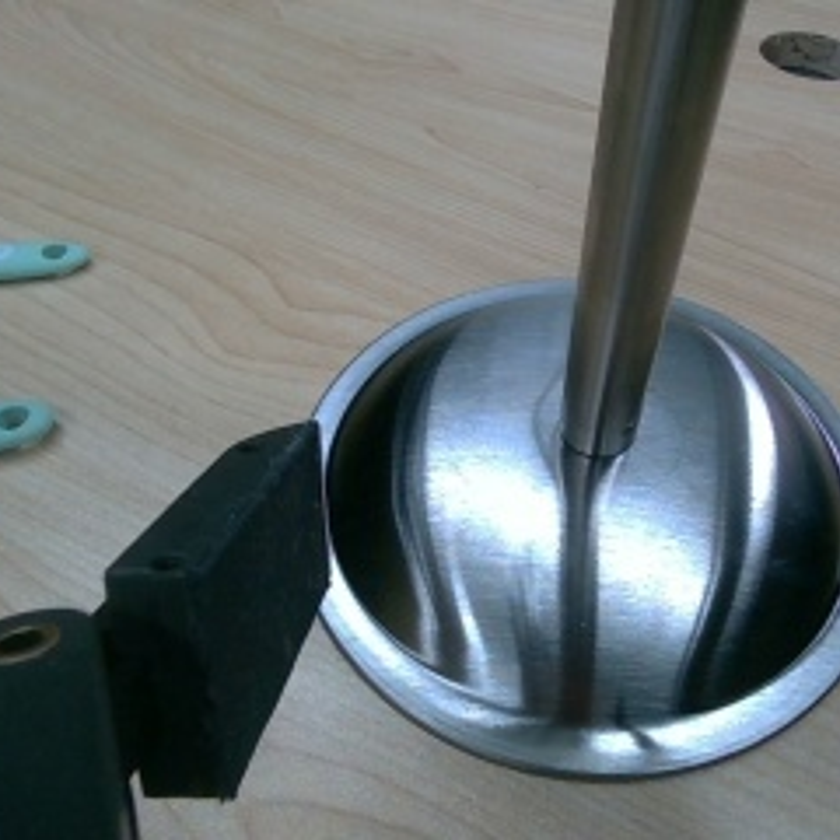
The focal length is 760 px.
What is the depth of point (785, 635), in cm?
16.4
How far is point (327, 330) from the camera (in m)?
0.226
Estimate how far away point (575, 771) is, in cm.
14.7
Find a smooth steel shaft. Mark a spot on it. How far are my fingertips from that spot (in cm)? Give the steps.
Where the fingertips would meet: pixel (579, 478), depth ≈ 11.2 cm
Smooth steel shaft: pixel (677, 113), depth ≈ 11.4 cm
Ahead = object depth - fingertip depth = 11.4 - 11.2 = 0.2 cm
Right of the fingertips ≈ 1.5 cm
Down from the fingertips ≈ -5.5 cm
Straight-line distance = sqrt(ahead^2 + right^2 + down^2) = sqrt(0.2^2 + 1.5^2 + (-5.5)^2) = 5.7 cm
